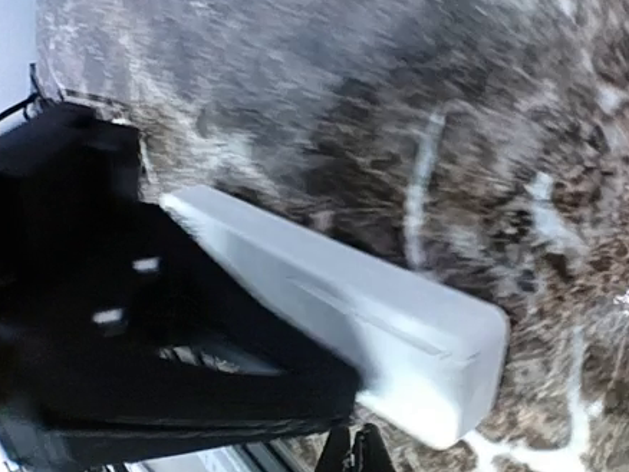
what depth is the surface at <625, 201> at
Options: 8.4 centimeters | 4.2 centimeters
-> 8.4 centimeters
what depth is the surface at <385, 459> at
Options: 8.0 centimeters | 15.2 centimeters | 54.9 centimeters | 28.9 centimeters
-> 8.0 centimeters
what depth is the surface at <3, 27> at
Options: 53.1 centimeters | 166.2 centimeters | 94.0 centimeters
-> 53.1 centimeters
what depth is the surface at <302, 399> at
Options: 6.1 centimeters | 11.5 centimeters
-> 11.5 centimeters
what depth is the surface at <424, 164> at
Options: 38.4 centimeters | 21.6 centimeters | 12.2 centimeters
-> 12.2 centimeters
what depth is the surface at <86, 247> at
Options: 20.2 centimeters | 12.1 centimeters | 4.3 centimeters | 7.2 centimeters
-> 12.1 centimeters
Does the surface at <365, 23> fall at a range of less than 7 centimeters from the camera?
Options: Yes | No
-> No
